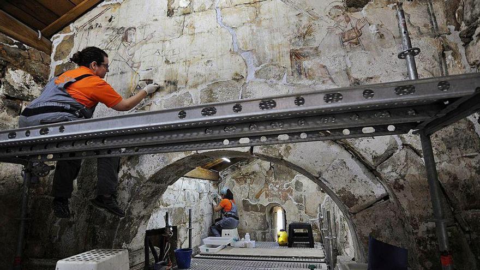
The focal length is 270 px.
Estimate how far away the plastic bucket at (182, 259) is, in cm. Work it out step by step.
Edges: (183, 248), (183, 269)
Real span: about 21.6 cm
Apparent span = 269 - 248 = 21 px
Depth = focal length * real span / apparent span = 270 * 21.6 / 21 = 277.7 cm
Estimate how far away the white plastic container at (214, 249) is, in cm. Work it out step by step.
Edges: (198, 247), (224, 247)
Real span: about 36.8 cm
Apparent span = 224 - 198 = 26 px
Depth = focal length * real span / apparent span = 270 * 36.8 / 26 = 382.2 cm
